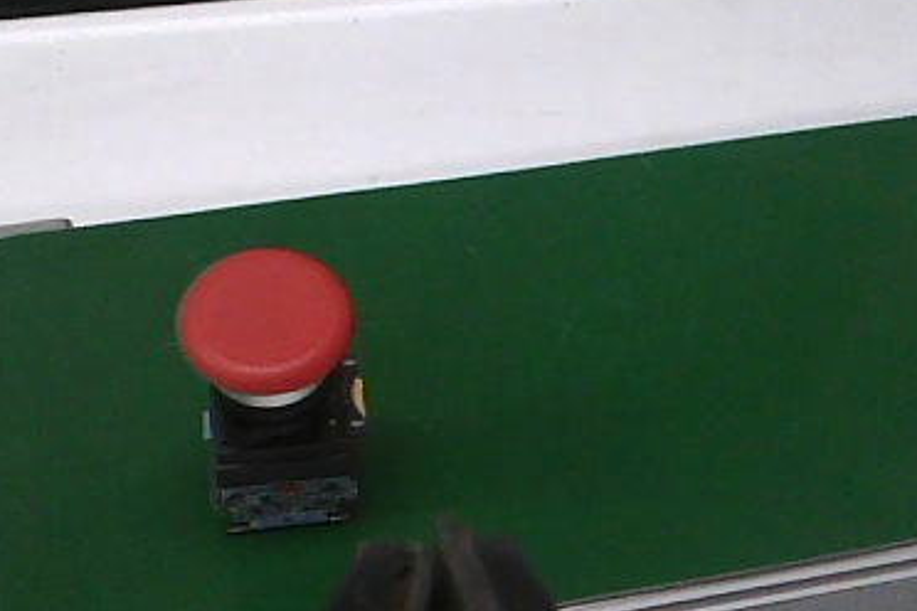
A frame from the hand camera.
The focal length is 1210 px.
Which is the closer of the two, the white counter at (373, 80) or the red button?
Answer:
the red button
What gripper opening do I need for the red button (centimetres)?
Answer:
3.7 centimetres
